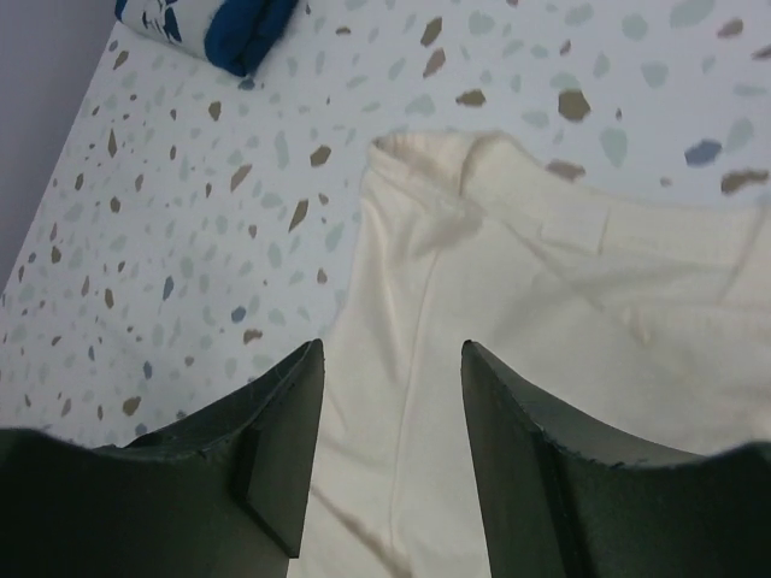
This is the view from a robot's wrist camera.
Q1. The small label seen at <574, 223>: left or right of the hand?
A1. Right

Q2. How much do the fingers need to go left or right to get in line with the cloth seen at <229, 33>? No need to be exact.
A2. 5 inches to the left

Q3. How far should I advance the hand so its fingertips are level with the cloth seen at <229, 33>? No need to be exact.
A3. Roughly 12 inches

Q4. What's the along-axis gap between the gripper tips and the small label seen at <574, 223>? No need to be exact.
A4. Roughly 4 inches

